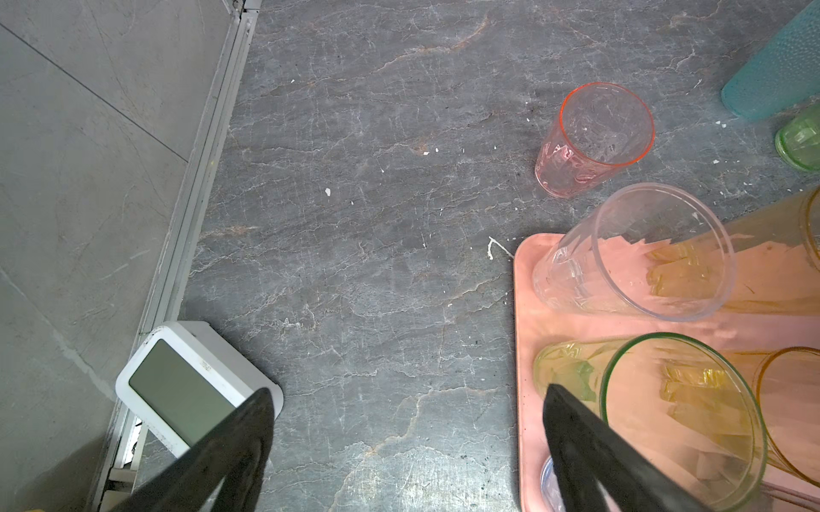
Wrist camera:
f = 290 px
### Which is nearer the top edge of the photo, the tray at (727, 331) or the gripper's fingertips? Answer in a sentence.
The tray at (727, 331) is closer to the top edge than the gripper's fingertips.

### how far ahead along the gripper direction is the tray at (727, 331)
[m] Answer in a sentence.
Along the gripper's pointing direction, the tray lies ahead of the fingertips by 0.159 m.

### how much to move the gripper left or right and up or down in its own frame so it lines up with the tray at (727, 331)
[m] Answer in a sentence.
In the gripper's own frame, pointing the fingers straight at the tray at (727, 331) calls for a shift of 0.328 m right and 0.121 m down.

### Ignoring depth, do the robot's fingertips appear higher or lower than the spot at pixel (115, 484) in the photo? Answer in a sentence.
The robot's fingertips are higher in the photo.

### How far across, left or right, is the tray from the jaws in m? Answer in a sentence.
Measured left/right from the fingertips, the tray sits 0.328 m right.

